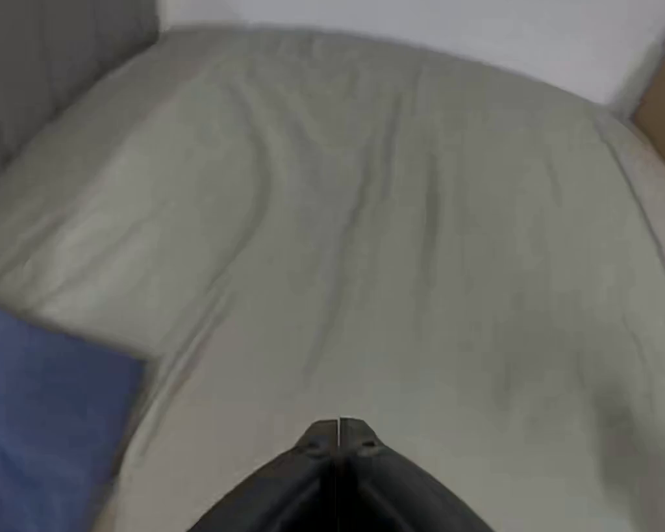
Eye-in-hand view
- camera-to-point [97, 406] distance: 24 cm
- more distant: point [328, 233] or point [434, 151]: point [434, 151]
- farther from camera (point [450, 277] vs point [414, 379]): point [450, 277]
- Distance (point [154, 214], point [414, 379]): 32 cm
